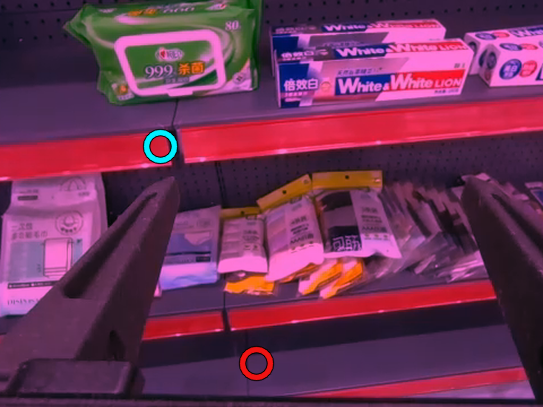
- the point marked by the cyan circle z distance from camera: 0.437 metres
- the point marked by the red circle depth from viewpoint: 0.994 metres
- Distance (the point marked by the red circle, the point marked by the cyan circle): 0.747 metres
